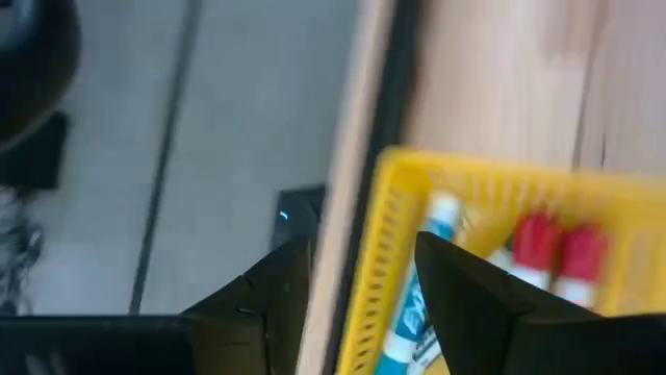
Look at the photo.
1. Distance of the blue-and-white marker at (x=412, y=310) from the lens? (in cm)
Around 18 centimetres.
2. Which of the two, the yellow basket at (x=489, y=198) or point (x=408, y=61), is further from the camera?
Point (x=408, y=61).
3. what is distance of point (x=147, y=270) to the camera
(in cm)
Around 159 centimetres.
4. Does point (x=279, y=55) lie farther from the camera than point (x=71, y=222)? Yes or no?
No.
